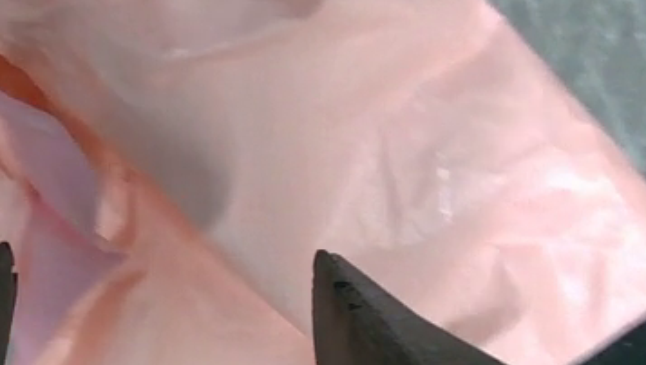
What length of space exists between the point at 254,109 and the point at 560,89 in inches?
3.39

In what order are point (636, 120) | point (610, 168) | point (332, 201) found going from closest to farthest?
point (332, 201)
point (610, 168)
point (636, 120)

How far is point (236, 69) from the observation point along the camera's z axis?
0.17 m

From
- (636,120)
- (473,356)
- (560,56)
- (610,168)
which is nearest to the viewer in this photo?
(473,356)

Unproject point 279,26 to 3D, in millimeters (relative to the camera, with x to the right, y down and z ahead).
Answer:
(-10, -33, 166)

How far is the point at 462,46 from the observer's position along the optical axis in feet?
0.66

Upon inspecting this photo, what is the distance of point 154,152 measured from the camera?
0.16 meters

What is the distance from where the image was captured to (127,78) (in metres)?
0.16

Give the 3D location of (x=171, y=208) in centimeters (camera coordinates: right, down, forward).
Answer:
(-3.5, 0.6, 17.4)

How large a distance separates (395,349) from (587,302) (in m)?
0.14

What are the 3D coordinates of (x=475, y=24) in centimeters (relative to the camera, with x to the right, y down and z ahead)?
(3.7, -3.9, 20.3)

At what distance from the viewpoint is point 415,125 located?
202mm

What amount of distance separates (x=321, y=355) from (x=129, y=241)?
80mm

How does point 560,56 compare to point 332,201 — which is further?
point 560,56

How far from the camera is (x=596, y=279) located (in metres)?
0.22

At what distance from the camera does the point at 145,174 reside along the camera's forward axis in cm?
16.4

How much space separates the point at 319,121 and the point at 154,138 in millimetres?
42

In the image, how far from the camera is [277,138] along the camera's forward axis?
18.0 centimetres

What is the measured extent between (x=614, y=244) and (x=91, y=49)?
0.15 metres

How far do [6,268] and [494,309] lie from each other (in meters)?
0.14

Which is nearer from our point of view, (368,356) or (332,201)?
(368,356)

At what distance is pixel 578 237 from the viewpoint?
0.22 m

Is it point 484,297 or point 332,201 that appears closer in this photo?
point 332,201
